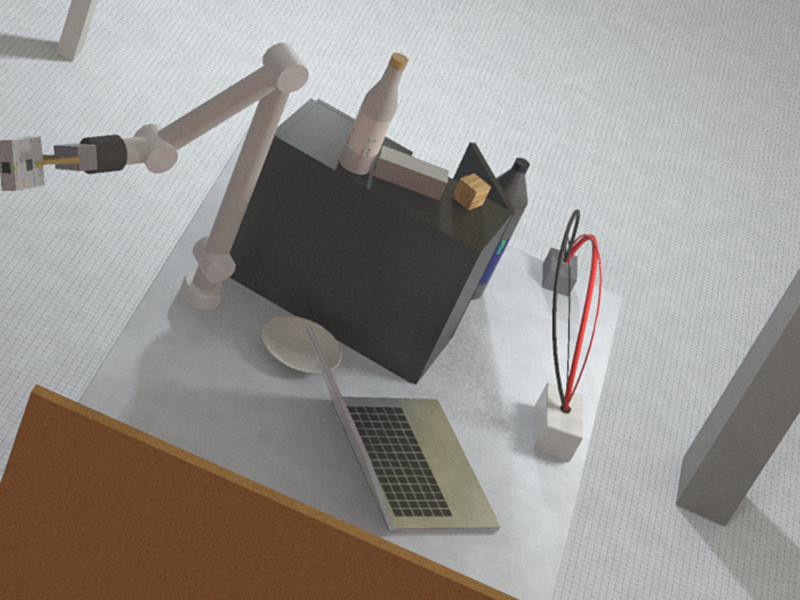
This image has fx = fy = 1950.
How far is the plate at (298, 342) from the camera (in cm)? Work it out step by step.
Real size ~ 15.1 cm
Edge pixels: (264, 325), (339, 363)
Size in the image = sqrt((339 - 264)**2 + (363 - 325)**2) = 84 px
Depth = focal length * real size / size in the image = 1950 * 15.1 / 84 = 350.5 cm
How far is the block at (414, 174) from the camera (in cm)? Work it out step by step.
Real size ~ 13.1 cm
Edge pixels: (376, 160), (445, 186)
Size in the image = sqrt((445 - 376)**2 + (186 - 160)**2) = 74 px
Depth = focal length * real size / size in the image = 1950 * 13.1 / 74 = 345.2 cm
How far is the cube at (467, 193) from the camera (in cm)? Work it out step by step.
Real size ~ 5.7 cm
Edge pixels: (460, 203), (481, 179)
Size in the image = sqrt((481 - 460)**2 + (203 - 179)**2) = 32 px
Depth = focal length * real size / size in the image = 1950 * 5.7 / 32 = 347.3 cm
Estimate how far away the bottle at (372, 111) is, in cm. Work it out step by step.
Real size ~ 5.5 cm
Edge pixels: (361, 106), (391, 119)
Size in the image = sqrt((391 - 361)**2 + (119 - 106)**2) = 33 px
Depth = focal length * real size / size in the image = 1950 * 5.5 / 33 = 325.0 cm
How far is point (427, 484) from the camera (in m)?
3.34
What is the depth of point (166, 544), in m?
2.79
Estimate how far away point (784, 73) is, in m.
6.92
